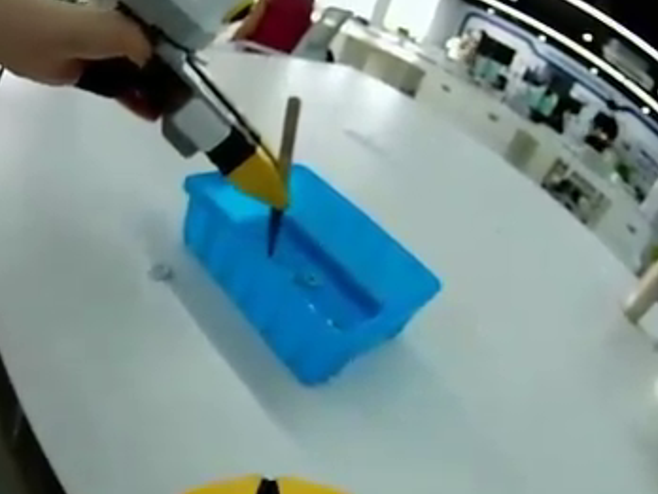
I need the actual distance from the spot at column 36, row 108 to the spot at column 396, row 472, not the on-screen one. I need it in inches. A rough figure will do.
About 21 inches apart.
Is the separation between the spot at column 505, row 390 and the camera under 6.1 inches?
no
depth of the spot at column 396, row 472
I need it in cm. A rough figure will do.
Depth: 21 centimeters.
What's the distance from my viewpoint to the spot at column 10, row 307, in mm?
It's roughly 188 millimeters from the lens.
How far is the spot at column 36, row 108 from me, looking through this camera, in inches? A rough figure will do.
I'd say 15 inches.
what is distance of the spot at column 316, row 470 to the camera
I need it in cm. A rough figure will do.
I'd say 20 centimeters.
